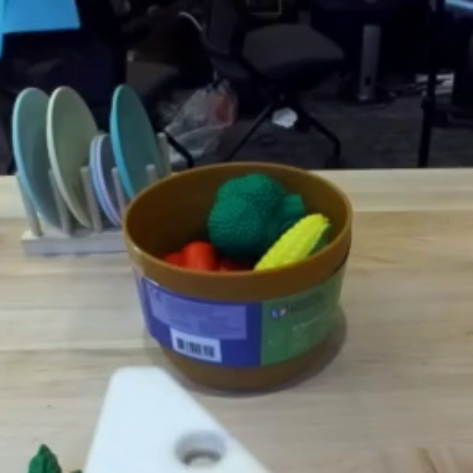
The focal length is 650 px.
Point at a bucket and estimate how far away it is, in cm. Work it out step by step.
Position in the image: (242, 325)
Edge pixels: (137, 276), (341, 276)
Apparent size = 341 - 137 = 204 px
Actual size ~ 11.8 cm
Distance = focal length * actual size / apparent size = 650 * 11.8 / 204 = 37.6 cm
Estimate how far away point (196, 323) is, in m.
0.369
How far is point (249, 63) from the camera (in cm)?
230.8
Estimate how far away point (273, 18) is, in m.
2.917
